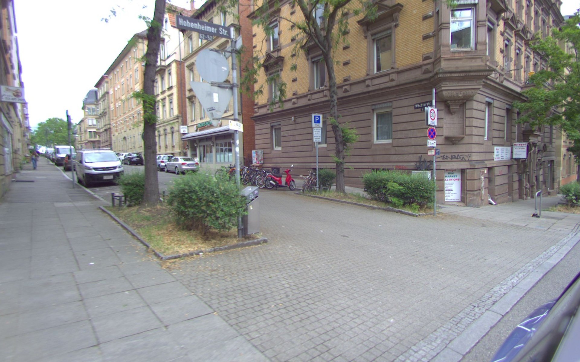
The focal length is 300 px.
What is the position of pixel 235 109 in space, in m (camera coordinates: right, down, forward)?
(-0.93, -1.20, 5.48)

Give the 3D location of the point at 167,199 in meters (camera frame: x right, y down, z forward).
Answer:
(-2.44, 0.44, 6.15)

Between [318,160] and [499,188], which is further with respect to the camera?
[318,160]

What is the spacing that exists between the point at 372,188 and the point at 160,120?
316 inches

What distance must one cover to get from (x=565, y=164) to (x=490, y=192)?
861 inches

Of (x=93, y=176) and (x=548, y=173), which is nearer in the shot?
(x=93, y=176)

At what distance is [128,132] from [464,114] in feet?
188

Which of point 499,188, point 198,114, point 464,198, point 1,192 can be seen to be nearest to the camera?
point 1,192

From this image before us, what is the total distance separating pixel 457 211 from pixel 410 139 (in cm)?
438

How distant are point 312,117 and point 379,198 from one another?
435 cm

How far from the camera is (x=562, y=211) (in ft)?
41.0

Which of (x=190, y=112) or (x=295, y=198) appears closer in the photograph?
(x=295, y=198)

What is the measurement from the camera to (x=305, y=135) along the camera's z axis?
1981 centimetres

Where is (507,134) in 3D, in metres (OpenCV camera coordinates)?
(12.15, -2.29, 16.43)

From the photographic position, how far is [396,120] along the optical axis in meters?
14.9

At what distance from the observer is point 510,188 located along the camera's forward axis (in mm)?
16459

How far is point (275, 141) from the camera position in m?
22.8

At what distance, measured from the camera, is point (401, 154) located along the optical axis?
14.8 m

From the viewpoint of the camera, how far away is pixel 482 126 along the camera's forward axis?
13710mm

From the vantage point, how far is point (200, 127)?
31.7m

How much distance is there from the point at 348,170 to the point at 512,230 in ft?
31.2

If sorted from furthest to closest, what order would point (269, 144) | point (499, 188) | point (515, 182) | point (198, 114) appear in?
point (198, 114) > point (269, 144) > point (515, 182) > point (499, 188)

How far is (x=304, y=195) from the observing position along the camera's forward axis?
44.5ft
